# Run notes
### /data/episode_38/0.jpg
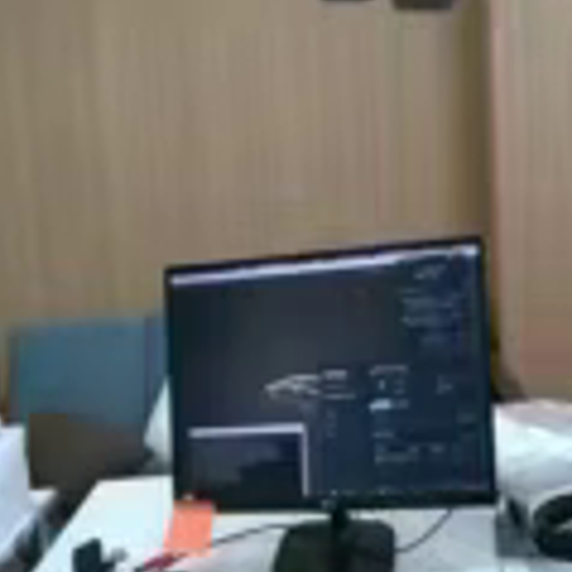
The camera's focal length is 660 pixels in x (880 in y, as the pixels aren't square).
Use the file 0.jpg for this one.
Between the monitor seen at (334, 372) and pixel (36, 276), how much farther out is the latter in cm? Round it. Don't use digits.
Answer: One hundred eighty-eight centimetres.
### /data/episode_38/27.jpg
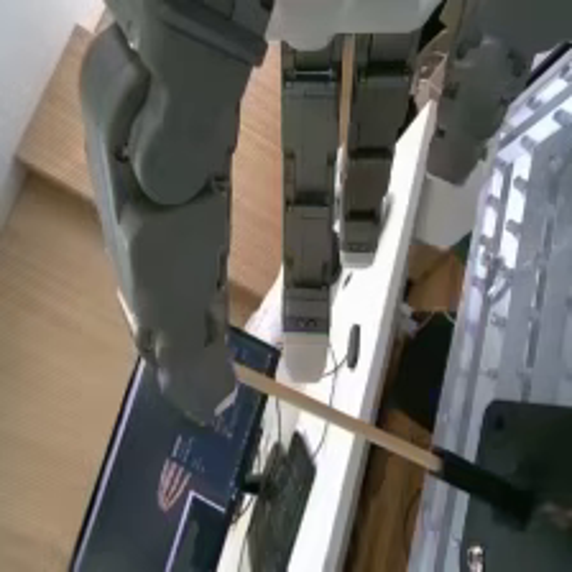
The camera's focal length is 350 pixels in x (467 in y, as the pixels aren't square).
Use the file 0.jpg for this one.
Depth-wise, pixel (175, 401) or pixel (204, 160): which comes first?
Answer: Pixel (175, 401).
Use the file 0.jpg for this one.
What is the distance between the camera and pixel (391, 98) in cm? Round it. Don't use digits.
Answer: Two hundred seventy-six centimetres.
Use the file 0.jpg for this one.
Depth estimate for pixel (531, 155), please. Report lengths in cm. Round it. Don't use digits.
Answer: Two hundred sixty-one centimetres.
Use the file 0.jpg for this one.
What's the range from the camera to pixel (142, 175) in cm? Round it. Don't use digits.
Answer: Two hundred eighty-nine centimetres.
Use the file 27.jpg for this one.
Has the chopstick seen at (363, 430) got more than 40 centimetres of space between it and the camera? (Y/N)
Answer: N.
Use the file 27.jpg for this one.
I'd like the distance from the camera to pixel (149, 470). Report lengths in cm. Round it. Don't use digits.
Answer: Eighty-three centimetres.
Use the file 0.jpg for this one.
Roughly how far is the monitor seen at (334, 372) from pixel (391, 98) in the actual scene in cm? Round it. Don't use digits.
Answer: One hundred eighty-four centimetres.
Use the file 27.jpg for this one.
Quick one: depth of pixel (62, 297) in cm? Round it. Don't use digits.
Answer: Two hundred forty-three centimetres.
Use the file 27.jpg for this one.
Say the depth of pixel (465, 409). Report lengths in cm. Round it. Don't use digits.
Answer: Twenty-three centimetres.
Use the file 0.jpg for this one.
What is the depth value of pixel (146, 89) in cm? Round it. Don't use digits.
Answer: Two hundred eighty-six centimetres.
